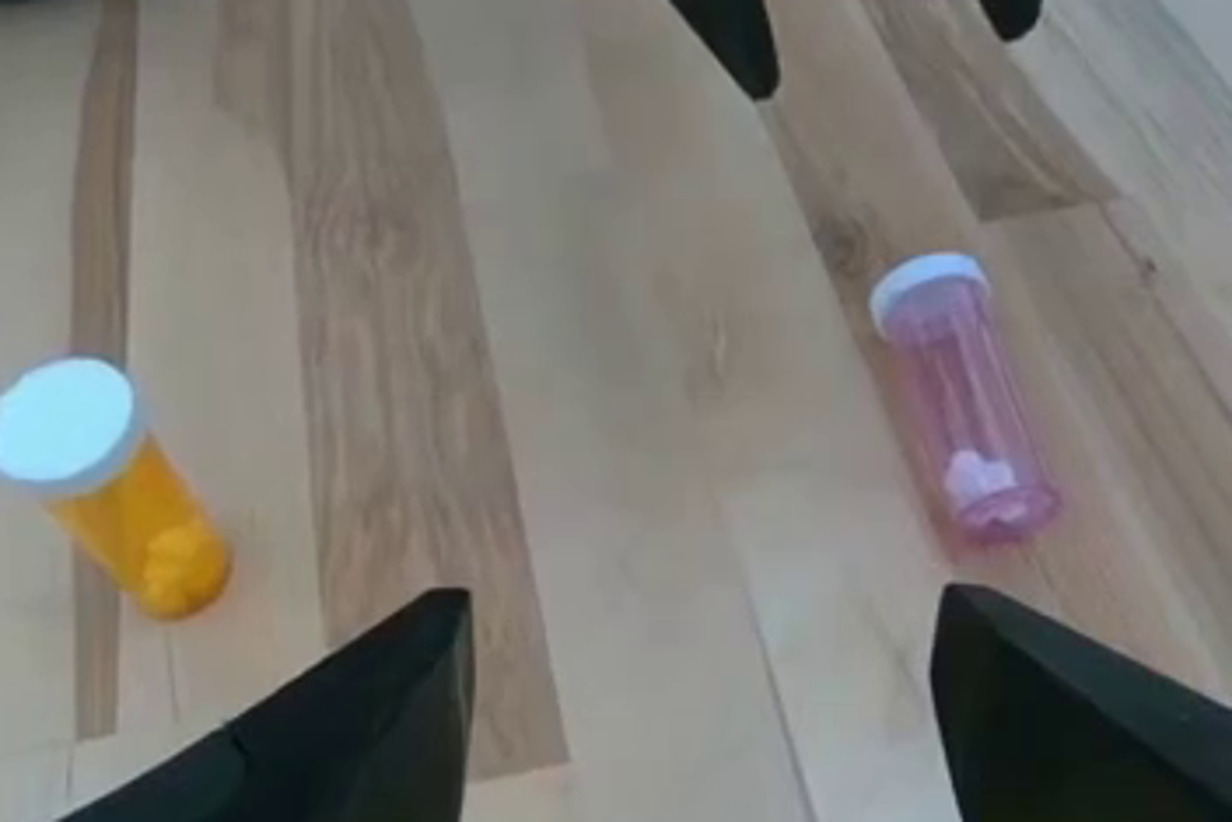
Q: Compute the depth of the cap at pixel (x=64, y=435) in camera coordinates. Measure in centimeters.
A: about 19.8 cm
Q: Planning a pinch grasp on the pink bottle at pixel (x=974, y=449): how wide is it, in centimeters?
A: about 2.5 cm
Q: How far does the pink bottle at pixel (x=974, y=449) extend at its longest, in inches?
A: about 2.6 in
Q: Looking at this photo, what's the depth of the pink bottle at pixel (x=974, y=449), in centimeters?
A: about 25.4 cm
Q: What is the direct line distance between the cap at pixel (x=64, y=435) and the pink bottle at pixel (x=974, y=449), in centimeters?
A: about 18.6 cm
